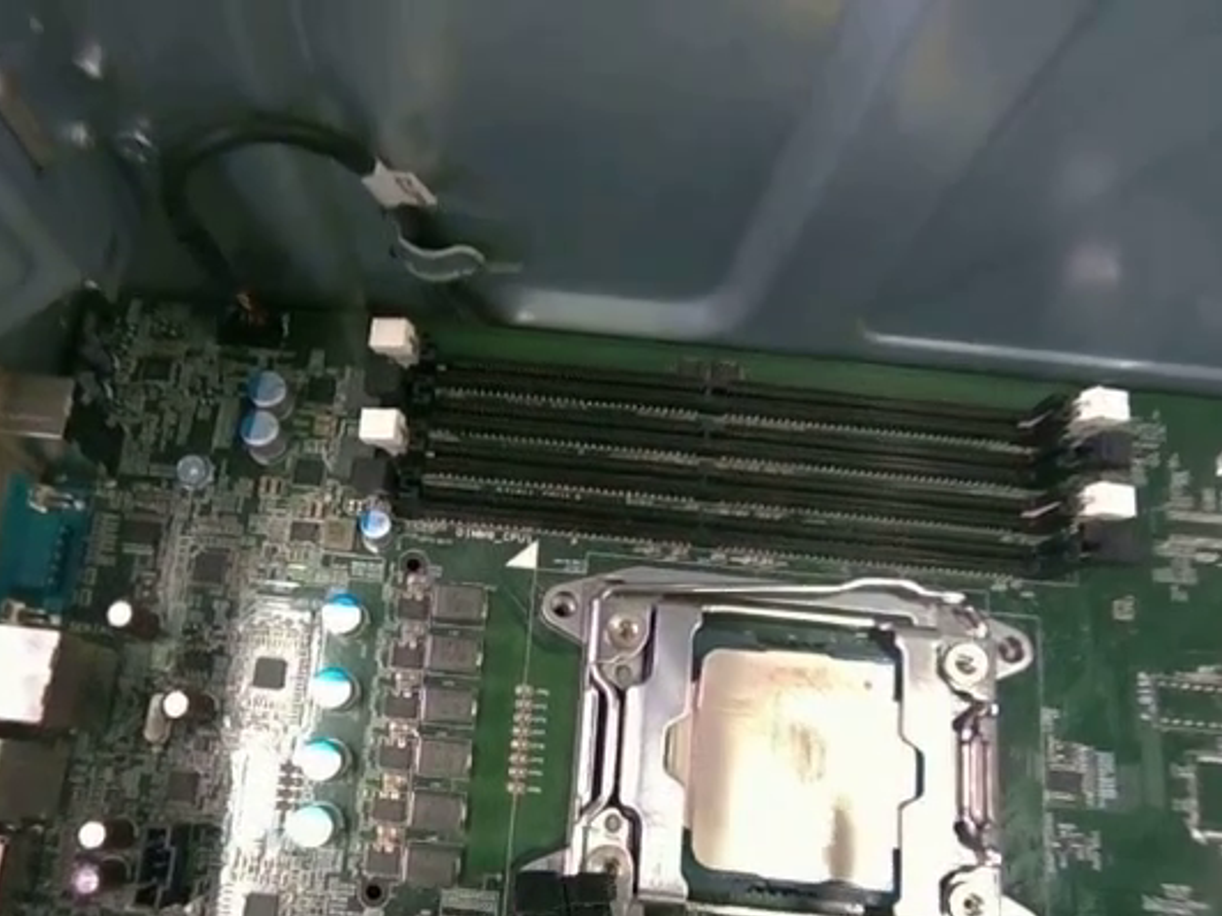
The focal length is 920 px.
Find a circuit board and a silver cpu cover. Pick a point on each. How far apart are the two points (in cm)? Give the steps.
Circuit board: at (1124, 719), depth ≈ 18.7 cm
Silver cpu cover: at (788, 799), depth ≈ 17.5 cm
Offset in the image plane ≈ 7.5 cm
Depth offset = 18.7 - 17.5 = 1.2 cm
Total distance = √(offset in the image plane² + depth offset²) = √(7.5² + 1.2²) = 7.6 cm
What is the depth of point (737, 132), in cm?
14.6
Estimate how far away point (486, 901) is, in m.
0.177
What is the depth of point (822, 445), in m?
0.198
